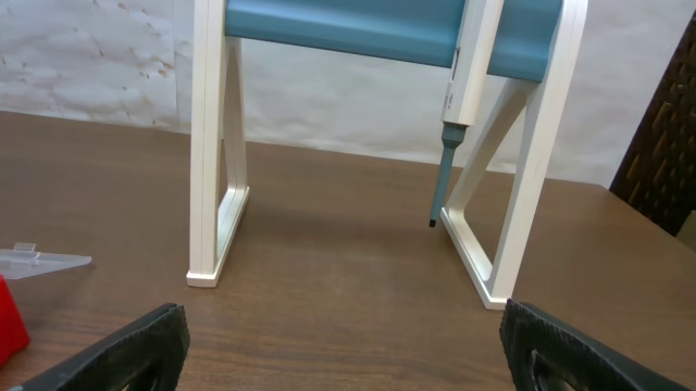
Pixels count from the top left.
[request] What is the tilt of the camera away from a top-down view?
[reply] 60°
